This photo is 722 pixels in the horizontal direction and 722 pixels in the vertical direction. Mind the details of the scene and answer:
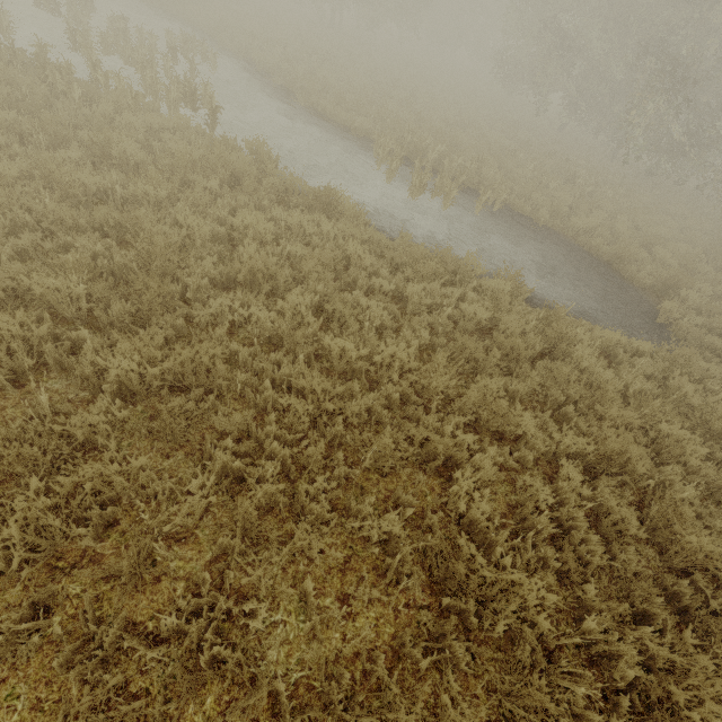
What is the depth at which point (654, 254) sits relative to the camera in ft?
38.1

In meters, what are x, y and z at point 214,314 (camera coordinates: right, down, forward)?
(-1.93, -0.62, 4.77)

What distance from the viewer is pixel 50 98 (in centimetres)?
726

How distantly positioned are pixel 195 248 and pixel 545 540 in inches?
242

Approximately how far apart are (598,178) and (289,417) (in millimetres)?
17977

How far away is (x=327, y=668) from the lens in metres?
2.82

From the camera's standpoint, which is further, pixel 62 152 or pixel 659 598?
pixel 62 152

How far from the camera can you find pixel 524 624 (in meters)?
3.17

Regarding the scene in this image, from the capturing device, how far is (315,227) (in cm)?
673

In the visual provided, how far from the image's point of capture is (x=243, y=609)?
298 centimetres

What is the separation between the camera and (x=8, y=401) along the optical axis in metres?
3.59

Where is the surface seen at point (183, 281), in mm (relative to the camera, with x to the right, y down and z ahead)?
(-2472, -1107, 5023)

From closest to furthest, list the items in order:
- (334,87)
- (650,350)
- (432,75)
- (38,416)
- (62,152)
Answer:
(38,416) < (62,152) < (650,350) < (334,87) < (432,75)

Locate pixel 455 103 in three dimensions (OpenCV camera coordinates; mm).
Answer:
(5178, -14170, 19844)

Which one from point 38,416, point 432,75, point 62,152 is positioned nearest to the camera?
point 38,416

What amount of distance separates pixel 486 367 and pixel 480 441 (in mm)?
1248

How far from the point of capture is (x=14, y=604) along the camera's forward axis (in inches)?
104

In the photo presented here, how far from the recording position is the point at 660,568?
13.9ft

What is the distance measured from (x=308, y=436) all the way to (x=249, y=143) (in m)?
7.18

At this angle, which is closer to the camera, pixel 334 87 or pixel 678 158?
pixel 334 87

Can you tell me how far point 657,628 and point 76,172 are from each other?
29.7 ft

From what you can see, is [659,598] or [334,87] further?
[334,87]
